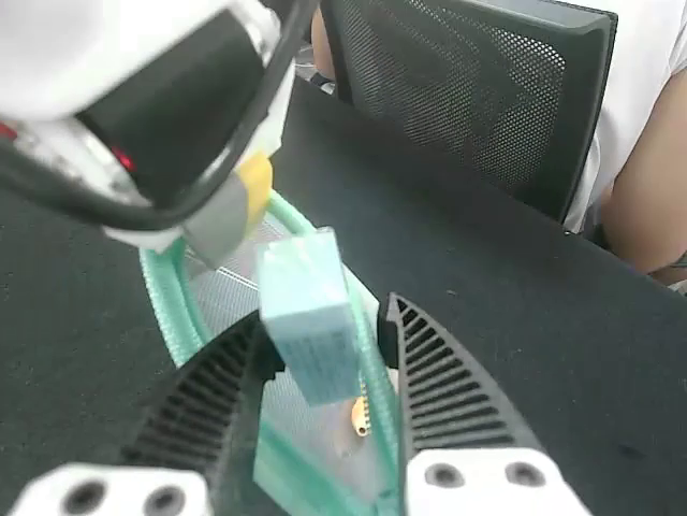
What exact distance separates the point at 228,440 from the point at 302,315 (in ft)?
0.108

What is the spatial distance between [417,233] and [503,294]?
0.081 m

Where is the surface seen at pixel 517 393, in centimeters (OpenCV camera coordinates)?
(10.2, 8.4, 30.1)

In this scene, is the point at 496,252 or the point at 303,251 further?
the point at 496,252

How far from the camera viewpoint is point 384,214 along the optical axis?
396 mm

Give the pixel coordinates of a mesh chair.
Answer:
(472, 97)

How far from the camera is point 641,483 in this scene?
0.271 metres

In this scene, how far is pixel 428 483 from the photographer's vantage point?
77 mm

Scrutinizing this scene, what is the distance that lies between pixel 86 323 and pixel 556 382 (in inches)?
11.63

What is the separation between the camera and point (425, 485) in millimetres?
75

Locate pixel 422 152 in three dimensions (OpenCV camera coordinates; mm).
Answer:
(67, -101, 461)

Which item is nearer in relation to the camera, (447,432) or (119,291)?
(447,432)

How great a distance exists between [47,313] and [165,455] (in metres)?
0.265

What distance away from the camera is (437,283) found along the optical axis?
0.354 meters

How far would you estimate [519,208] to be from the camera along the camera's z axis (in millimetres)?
421

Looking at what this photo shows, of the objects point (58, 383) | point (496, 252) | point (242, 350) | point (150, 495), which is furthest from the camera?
point (496, 252)

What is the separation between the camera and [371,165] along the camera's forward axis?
440 millimetres

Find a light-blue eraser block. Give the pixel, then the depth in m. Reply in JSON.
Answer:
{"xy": [312, 316], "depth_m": 0.113}

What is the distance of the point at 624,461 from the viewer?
27.9cm
